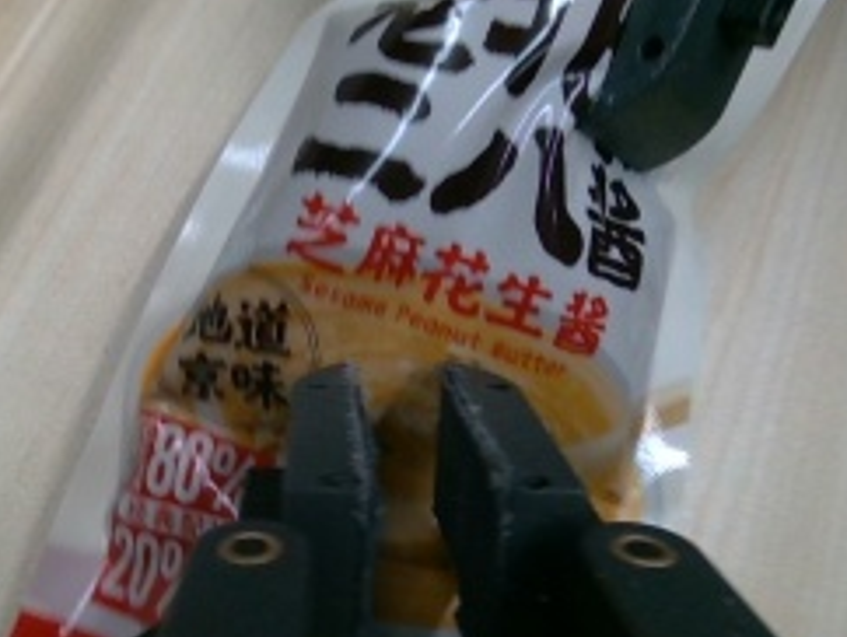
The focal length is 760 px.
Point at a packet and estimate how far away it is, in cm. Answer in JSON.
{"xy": [432, 232], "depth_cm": 11.0}
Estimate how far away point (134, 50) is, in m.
0.157
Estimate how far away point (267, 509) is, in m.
0.082
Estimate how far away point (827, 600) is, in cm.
13.4
